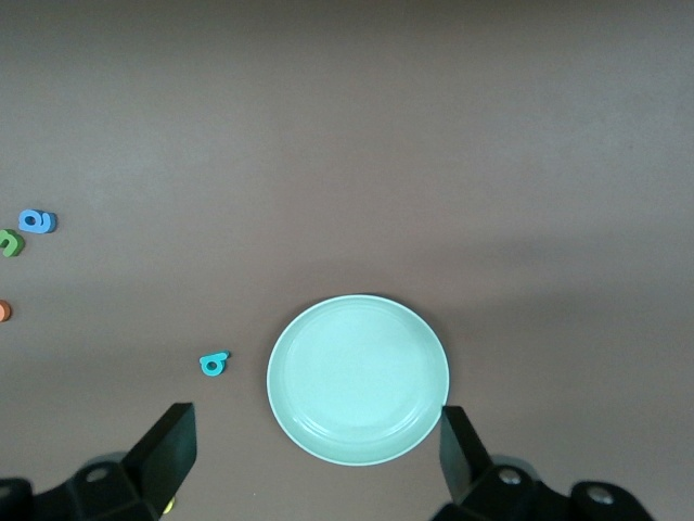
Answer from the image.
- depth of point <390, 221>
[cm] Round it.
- Somewhere near 45cm.
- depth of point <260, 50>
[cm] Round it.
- Somewhere near 43cm.
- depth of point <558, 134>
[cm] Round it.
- Somewhere near 44cm.
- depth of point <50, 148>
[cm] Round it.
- Somewhere near 44cm.
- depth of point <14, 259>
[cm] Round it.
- Somewhere near 46cm.
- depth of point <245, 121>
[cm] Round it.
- Somewhere near 44cm.
